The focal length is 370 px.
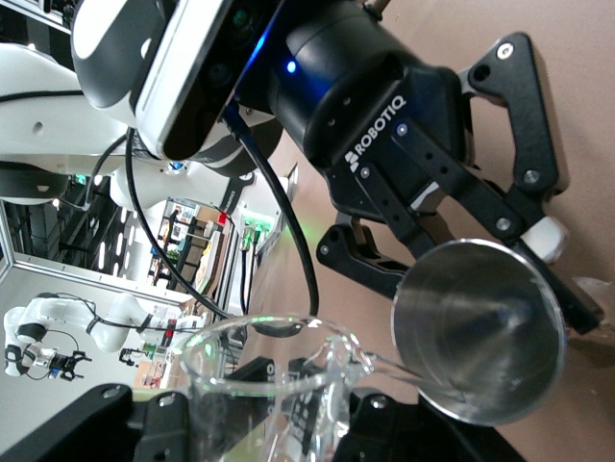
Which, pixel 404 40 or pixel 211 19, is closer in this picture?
pixel 211 19

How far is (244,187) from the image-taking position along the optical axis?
2.910 feet

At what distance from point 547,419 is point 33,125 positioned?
1.463 ft

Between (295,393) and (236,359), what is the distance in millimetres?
71

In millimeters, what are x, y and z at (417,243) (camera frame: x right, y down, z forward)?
(52, 6, 181)

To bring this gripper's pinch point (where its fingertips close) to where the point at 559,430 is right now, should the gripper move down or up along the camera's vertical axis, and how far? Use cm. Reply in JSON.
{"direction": "down", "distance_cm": 4.9}

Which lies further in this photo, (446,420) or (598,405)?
(598,405)

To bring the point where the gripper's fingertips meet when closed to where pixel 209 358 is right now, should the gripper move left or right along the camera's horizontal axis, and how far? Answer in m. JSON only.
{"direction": "left", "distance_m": 0.032}

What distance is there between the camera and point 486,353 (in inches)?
5.32

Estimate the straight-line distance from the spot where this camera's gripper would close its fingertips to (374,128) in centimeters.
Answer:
12.2

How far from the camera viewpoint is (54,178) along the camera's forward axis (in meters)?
0.410

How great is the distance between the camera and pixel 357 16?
17.9cm

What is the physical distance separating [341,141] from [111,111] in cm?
12.9

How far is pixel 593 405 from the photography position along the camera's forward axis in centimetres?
19.1

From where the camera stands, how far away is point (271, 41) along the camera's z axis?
0.597ft

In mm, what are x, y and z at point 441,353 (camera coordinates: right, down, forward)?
(52, 47, 145)

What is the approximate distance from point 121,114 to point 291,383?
17.7 cm

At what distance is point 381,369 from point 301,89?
133mm

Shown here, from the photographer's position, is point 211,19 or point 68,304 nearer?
point 211,19

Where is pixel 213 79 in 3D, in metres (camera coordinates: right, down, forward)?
(-0.039, -0.062, 0.150)

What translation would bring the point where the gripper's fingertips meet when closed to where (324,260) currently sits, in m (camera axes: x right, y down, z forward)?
(0.019, -0.044, 0.055)

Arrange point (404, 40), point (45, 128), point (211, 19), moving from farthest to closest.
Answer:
point (404, 40) > point (45, 128) > point (211, 19)

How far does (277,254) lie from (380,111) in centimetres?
69.6

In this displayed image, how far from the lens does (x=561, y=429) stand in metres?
0.201

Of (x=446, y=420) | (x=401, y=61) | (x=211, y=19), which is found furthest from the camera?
(x=401, y=61)

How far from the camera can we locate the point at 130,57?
18.4 centimetres

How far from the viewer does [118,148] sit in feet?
1.248
